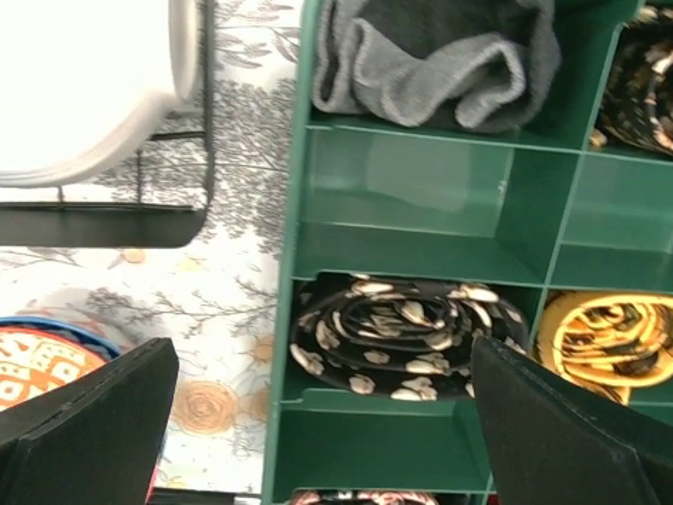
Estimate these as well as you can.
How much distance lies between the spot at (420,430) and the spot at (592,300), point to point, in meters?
The 3D distance between the spot at (420,430) and the spot at (592,300) comes to 0.135 m.
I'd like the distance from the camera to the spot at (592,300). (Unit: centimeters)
The spot at (592,300) is at a depth of 24.5 cm.
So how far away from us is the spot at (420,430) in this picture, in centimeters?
The z-distance from the camera to the spot at (420,430) is 32.9 cm.
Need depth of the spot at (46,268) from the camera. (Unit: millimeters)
From the lens, the spot at (46,268) is about 292 mm away.
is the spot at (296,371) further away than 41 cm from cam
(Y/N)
N
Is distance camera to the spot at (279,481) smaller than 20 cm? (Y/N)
N
